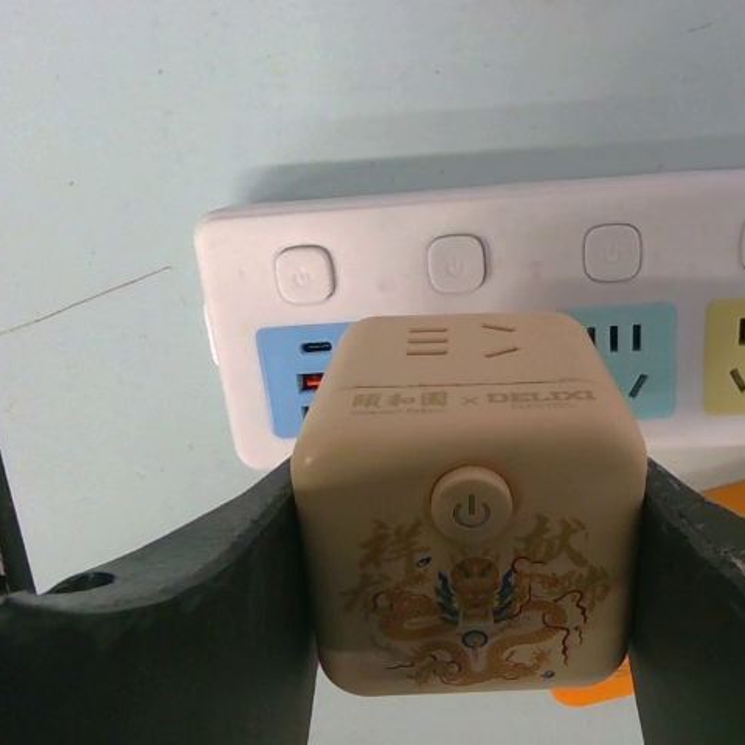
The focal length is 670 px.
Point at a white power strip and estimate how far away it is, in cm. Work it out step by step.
Location: (727, 272)
Opposite edges: (660, 176), (673, 446)
Apparent size = √((673 − 660)² + (446 − 176)²) = 270 px
Physical size ≈ 7.6 cm
Depth = focal length × physical size ÷ apparent size = 670 × 7.6 ÷ 270 = 18.9 cm
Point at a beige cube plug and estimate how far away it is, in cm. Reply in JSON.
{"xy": [471, 458], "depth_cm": 10.1}
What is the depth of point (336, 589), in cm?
10.7
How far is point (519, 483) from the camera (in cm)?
10.3
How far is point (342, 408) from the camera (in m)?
0.11
